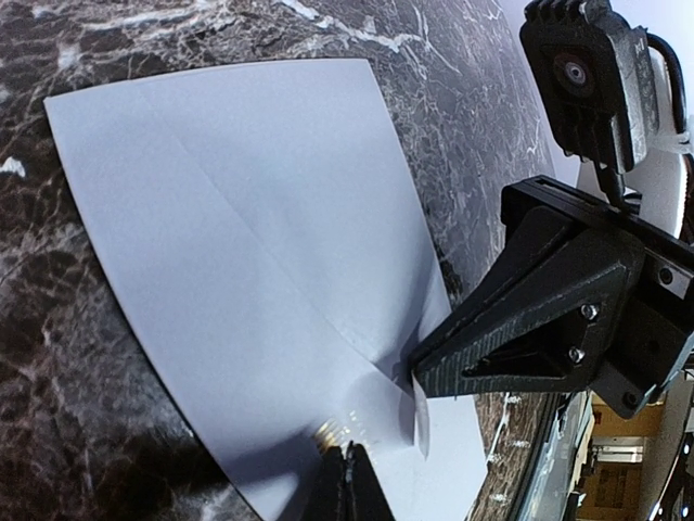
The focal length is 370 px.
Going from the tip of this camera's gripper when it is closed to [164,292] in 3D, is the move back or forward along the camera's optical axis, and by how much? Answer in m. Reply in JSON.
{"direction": "back", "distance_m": 0.025}

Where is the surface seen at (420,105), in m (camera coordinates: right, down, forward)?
(0.038, -0.072, 0.158)

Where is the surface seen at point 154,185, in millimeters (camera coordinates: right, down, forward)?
(-37, -15, 67)

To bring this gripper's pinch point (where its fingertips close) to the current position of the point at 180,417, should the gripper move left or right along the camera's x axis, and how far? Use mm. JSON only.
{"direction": "left", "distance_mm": 34}

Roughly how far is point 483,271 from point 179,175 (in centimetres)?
16.9

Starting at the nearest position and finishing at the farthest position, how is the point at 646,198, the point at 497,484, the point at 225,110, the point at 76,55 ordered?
the point at 76,55 < the point at 225,110 < the point at 646,198 < the point at 497,484

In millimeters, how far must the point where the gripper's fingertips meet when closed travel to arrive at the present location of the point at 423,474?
63

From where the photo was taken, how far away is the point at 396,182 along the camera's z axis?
0.133 m

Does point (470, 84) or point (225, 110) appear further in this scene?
point (470, 84)

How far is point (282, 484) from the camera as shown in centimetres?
8.2

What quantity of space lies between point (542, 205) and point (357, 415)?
101mm

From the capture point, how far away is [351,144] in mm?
116

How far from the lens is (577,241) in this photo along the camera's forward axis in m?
0.107

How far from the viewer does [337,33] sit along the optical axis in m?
0.117

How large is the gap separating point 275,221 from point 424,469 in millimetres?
116

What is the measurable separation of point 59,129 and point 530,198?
0.155 meters

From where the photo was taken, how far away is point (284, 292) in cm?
9.0

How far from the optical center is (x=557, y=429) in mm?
374

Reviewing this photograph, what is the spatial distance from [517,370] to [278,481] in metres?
0.091

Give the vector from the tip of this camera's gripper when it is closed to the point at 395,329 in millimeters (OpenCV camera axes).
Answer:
(17, -31, 31)

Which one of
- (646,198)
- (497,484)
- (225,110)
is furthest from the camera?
(497,484)

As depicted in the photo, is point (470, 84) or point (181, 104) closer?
point (181, 104)

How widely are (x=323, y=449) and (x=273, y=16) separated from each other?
0.127 m

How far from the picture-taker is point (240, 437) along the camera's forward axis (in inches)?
2.97

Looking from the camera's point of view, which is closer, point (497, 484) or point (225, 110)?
point (225, 110)

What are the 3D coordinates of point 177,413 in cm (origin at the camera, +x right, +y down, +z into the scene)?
(-3.2, 3.0, 6.6)

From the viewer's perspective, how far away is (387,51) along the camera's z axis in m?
0.142
